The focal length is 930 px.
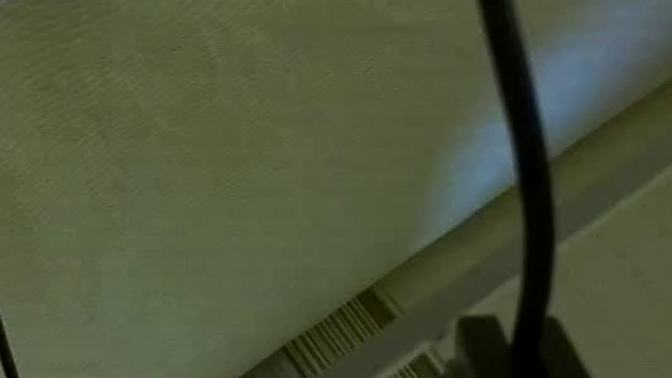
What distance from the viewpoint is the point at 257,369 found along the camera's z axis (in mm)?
1306

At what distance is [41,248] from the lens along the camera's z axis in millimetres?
839

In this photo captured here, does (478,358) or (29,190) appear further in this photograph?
(29,190)

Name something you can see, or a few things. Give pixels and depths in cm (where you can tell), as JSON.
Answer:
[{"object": "bedding", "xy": [244, 146], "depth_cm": 92.4}, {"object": "black cable", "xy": [498, 30]}]

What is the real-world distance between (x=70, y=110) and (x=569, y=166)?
0.756m

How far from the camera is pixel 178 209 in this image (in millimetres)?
927

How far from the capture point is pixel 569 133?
127.1 centimetres

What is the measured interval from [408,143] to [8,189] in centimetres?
49.0

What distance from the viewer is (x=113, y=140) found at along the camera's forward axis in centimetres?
81.2

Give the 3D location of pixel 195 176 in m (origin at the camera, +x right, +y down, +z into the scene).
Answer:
(-0.137, -0.011, 0.910)

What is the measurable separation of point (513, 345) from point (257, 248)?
92.5cm

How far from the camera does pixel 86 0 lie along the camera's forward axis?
0.697 meters

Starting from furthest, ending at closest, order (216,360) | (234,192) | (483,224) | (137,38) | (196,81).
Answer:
(483,224) > (216,360) > (234,192) > (196,81) > (137,38)

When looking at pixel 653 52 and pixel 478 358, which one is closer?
pixel 478 358

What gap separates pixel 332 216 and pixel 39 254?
0.382 meters

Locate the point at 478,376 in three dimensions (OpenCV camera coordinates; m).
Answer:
(0.023, 0.030, 0.147)

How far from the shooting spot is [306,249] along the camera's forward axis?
1132 millimetres

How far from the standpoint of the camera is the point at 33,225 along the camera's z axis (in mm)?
813
